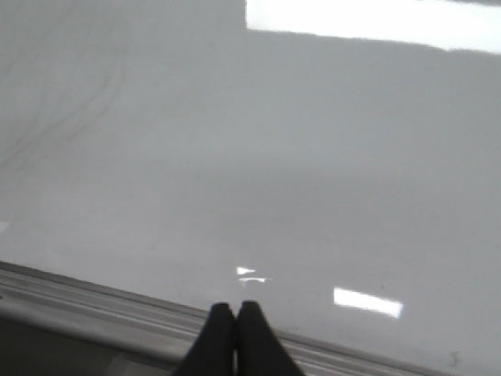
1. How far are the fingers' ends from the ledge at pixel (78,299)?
Roughly 8.0 centimeters.
